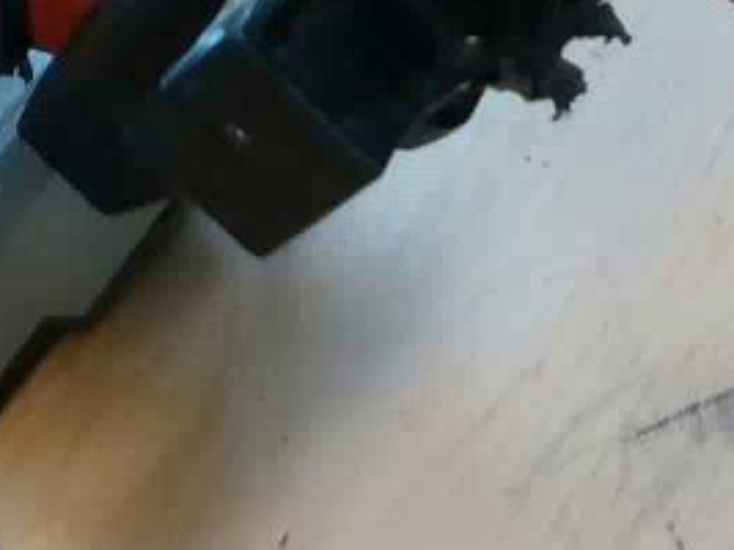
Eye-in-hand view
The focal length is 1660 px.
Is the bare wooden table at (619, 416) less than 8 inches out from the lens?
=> no
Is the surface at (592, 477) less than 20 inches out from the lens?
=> yes
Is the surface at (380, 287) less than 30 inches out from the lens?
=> yes
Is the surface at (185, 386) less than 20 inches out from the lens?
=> yes
